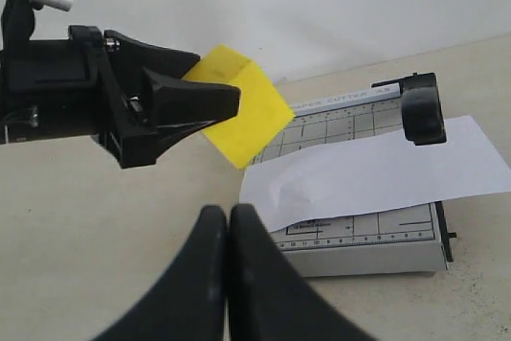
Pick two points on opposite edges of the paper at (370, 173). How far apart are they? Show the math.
Real size ≈ 23.3 cm
Edges: (240, 195), (497, 152)
Apparent size = √((497 − 240)² + (195 − 152)²) = 261 px
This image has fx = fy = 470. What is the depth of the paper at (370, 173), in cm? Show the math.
Depth = focal length × real size ÷ apparent size = 470 × 23.3 ÷ 261 = 42.0 cm
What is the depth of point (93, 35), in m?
0.30
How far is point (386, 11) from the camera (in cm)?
62.6
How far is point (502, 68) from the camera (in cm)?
55.0
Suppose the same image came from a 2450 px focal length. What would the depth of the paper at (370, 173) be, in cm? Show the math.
Depth = focal length × real size ÷ apparent size = 2450 × 23.3 ÷ 261 = 218.7 cm
